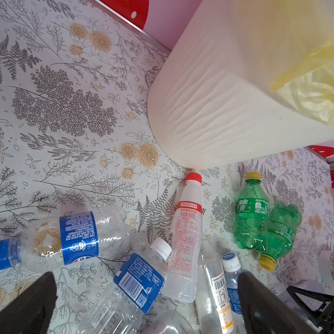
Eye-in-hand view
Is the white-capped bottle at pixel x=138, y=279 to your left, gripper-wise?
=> Yes.
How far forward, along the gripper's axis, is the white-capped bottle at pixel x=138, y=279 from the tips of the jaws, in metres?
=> 0.105 metres.
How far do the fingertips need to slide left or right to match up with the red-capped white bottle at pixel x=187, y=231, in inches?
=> Right 2.6 inches.
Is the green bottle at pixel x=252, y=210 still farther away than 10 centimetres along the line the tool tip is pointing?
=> Yes.
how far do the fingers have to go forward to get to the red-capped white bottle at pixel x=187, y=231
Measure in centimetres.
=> 17.2 centimetres.
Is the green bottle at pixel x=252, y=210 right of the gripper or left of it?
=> Right.
